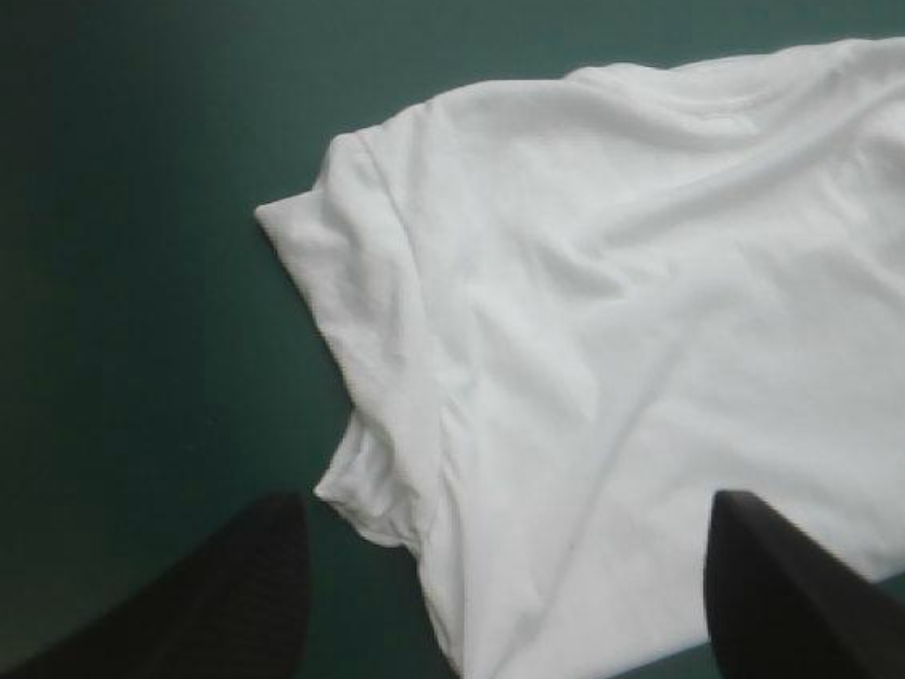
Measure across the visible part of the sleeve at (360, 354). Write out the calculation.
True size ≈ 18.2 cm
Opposite edges: (321, 172), (401, 542)
Size in the image = √((401 - 321)² + (542 - 172)²) = 379 px
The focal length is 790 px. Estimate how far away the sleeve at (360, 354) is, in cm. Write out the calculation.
Distance = focal length · true size / size in the image = 790 · 18.2 / 379 = 37.9 cm
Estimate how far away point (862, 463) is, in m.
0.399
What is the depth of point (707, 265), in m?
0.412
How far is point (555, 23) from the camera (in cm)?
43.9
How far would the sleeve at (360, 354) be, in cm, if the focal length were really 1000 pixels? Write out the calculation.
Distance = focal length · true size / size in the image = 1000 · 18.2 / 379 = 48.0 cm
